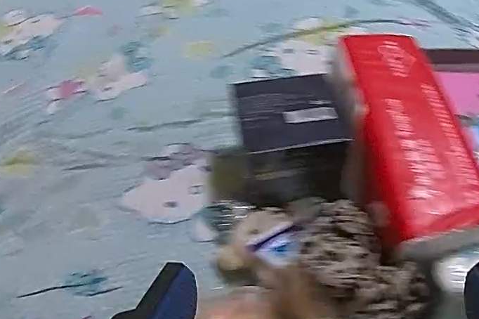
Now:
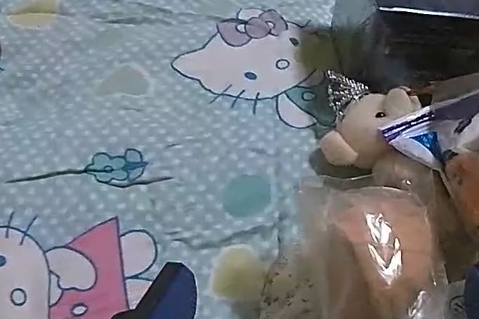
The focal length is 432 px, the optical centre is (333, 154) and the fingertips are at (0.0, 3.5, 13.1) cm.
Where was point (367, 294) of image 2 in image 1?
out of view
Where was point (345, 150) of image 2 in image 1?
[230, 259]
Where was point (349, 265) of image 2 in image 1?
out of view
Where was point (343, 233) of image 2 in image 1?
out of view
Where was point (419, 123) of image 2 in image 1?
[278, 236]
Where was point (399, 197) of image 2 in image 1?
[253, 297]
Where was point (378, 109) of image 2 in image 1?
[252, 227]
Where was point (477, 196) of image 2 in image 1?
[297, 295]
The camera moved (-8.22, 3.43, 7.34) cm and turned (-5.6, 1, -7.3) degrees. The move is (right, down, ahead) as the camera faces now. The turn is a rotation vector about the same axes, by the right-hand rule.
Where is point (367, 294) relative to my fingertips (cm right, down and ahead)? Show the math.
Same point in image 1: out of view, so can't triangulate
Estimated depth ≈ 12.7 cm
Right of the camera ≈ 1.0 cm
Down from the camera ≈ 4.3 cm
From the fingertips = (right, down, depth) - fingertips = (1.0, 4.3, 12.7) - (0.0, 3.5, 13.1) = (1.0, 0.8, -0.4) cm
Would the fingertips close on that exact spot? yes
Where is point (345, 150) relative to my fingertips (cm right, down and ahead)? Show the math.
Same point in image 1: (230, 259)
Lens distortion: small
With the camera's turn undone = (230, 259) rotated by (5.6, -1, 7.3) degrees = (214, 202)
Disparity in x = 214 - 345 = -131 px
Pixels from centre = 214 - 333 = -119 px
Depth = (focal length × move right - pixels from centre × move ahead) / disparity = (432 × (-8.22) - (-119) × 7.34) / (-131) = (-3551.04 - (-873.46)) / (-131) = -2677.58 / (-131) = 20.4 cm
Right of the camera = (x - centre x) × depth / focal length = (345 - 333) × 20.4 / 432 = 0.6 cm
Down from the camera = (y - centre y) × depth / focal length = (150 - 154) × 20.4 / 432 = -0.2 cm
From the fingertips = (right, down, depth) - fingertips = (0.6, -0.2, 20.4) - (0.0, 3.5, 13.1) = (0.6, -3.7, 7.3) cm
Would the fingertips close on that exact spot? no
